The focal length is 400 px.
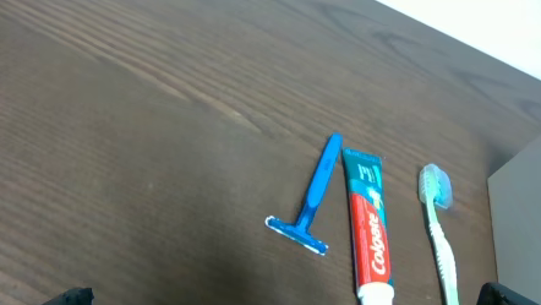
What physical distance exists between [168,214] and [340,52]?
0.929ft

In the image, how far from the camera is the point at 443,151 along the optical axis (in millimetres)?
381

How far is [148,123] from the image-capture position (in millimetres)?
287

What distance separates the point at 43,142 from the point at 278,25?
0.27 m

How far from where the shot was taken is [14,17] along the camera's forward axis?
1.027 ft

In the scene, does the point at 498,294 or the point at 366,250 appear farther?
the point at 366,250

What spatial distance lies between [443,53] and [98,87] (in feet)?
1.42

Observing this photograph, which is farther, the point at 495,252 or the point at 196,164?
the point at 495,252

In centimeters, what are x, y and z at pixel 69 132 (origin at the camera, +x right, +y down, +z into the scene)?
(-13.1, -1.3, 26.0)

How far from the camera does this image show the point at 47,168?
0.24 m

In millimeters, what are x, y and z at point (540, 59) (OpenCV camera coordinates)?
(390, -134, 568)

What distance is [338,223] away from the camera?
11.11 inches

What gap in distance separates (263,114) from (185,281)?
15.8 centimetres

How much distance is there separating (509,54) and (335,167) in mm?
420

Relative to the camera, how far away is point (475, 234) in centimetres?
32.0

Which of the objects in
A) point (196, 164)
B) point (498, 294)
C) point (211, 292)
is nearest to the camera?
point (498, 294)

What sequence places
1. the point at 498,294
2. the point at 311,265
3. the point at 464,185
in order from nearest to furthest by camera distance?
the point at 498,294
the point at 311,265
the point at 464,185

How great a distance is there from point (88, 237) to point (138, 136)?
81 millimetres

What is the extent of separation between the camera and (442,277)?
27.7 centimetres

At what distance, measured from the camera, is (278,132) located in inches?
12.73

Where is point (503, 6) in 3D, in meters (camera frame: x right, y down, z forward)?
(0.315, -0.196, 0.534)

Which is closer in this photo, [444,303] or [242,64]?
[444,303]

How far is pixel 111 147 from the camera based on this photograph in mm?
264
